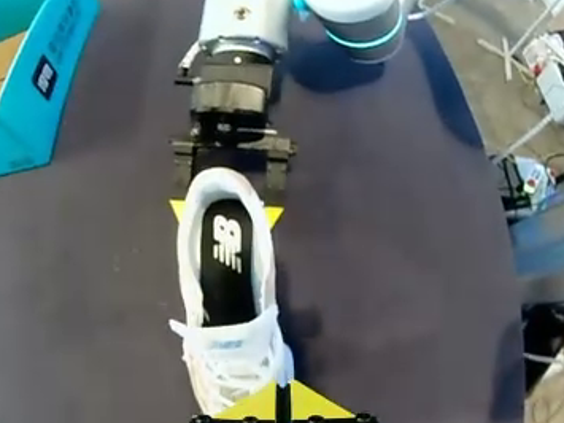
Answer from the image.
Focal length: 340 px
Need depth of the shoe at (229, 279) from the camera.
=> 33.7 centimeters from the camera.
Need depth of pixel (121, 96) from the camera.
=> 43.7 centimeters from the camera.
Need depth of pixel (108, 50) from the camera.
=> 46.7 centimeters from the camera.
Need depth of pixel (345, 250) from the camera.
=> 38.9 centimeters from the camera.
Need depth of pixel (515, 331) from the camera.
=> 37.2 centimeters from the camera.
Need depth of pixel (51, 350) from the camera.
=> 32.3 centimeters from the camera.
